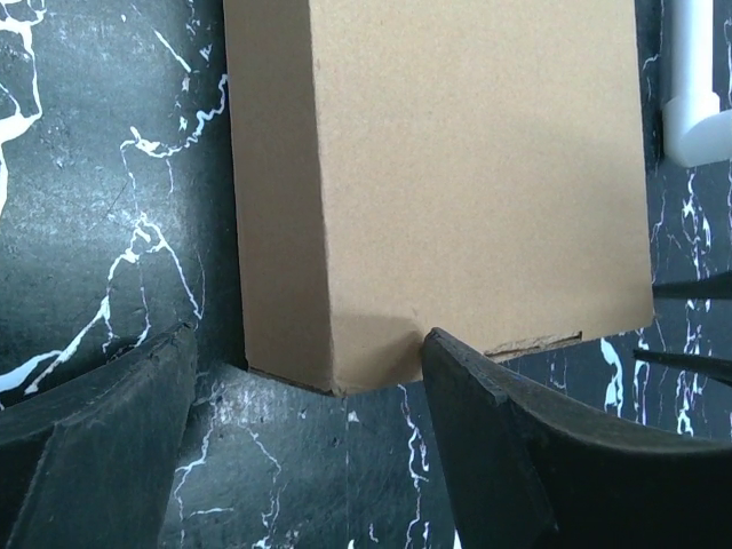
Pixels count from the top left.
- From where this photo was taken, how far away is the spot at (439,71)? In m, please.
= 0.161
- How far back is the spot at (556,32) relative to the spot at (342,62), as seen by the camera? In m, please.
= 0.059
- Is it more than 0.12m from the camera to the spot at (192,77)?
= yes
- Depth of the spot at (301,340) from the viewer? In m, please.
= 0.145
- Length of the straight line joining the spot at (439,71) and the spot at (556,32)? In m, please.
= 0.069
- the depth at the spot at (596,522)? In m, please.
= 0.063
